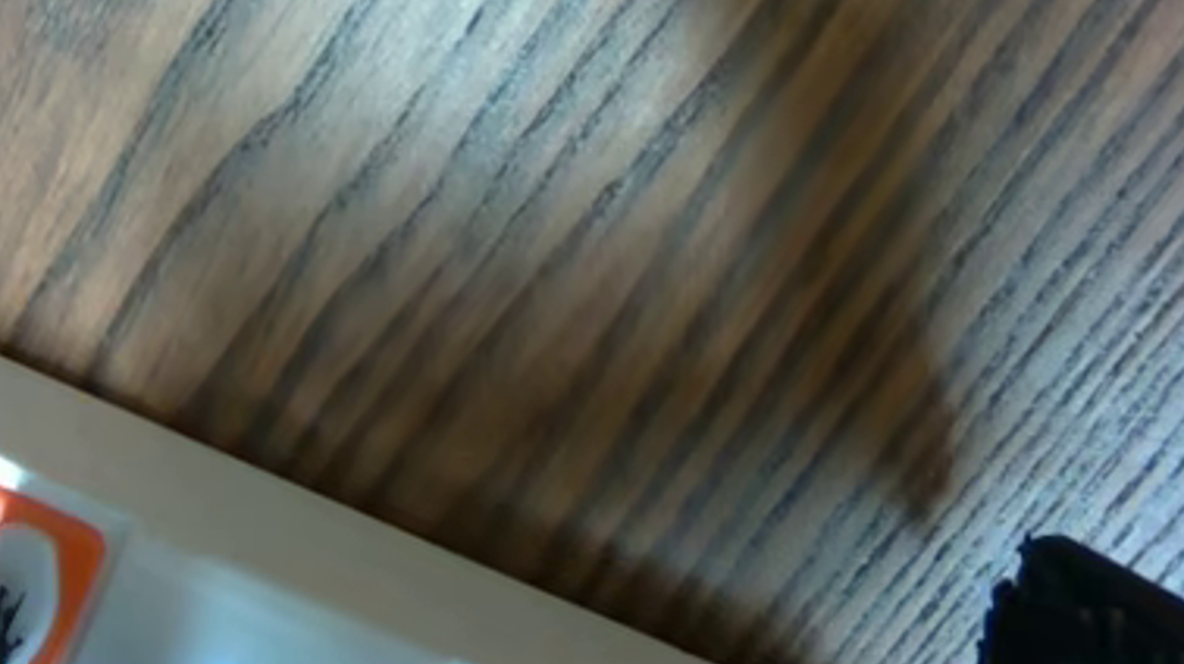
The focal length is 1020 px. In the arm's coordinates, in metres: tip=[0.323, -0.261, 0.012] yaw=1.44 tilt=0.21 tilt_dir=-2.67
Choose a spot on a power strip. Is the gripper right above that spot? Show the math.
Power strip: pixel (267, 640)
Where the gripper would land: (542, 470)
Error right in the image: about -0.025 m
Error up in the image: about -0.009 m
Image right, in the arm's axes = (cos(yaw), sin(yaw)) = (cos(1.44), sin(1.44)) = (0.130, 0.991)
Image up, in the arm's axes = (-sin(yaw), cos(yaw)) = (-0.991, 0.130)
Move = error right * image right + error up * image up = -0.025 * (0.130, 0.991) + (-0.009) * (-0.991, 0.130) = (0.006, -0.026) m
Target = tip + move = (0.323, -0.261) + (0.006, -0.026) = (0.329, -0.287) m
Distance to move = sqrt(0.006^2 + (-0.026)^2) = 0.027 m
Lined up (within 0.02 m)? 0.027 >= 0.02, so no
